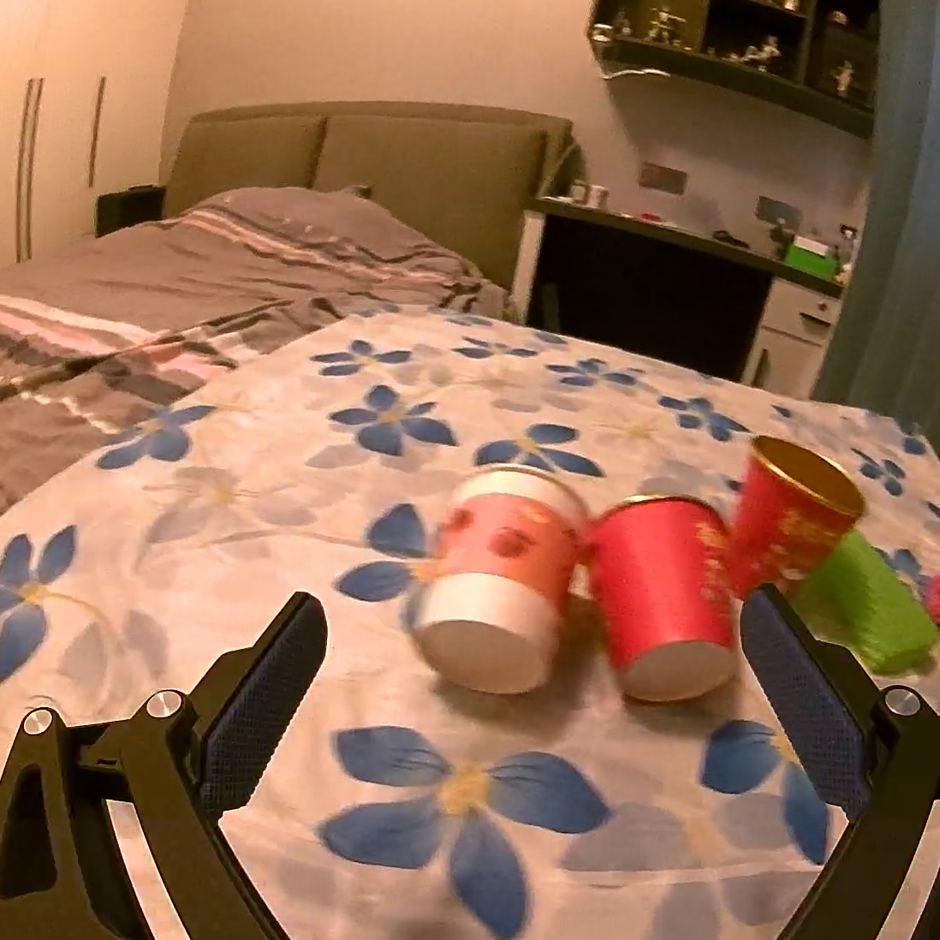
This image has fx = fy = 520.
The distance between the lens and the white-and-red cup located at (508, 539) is 20.4 cm.
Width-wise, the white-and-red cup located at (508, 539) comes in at 5.4 cm.
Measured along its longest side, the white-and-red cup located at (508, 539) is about 10.0 cm.
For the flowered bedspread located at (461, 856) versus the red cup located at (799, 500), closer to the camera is the flowered bedspread.
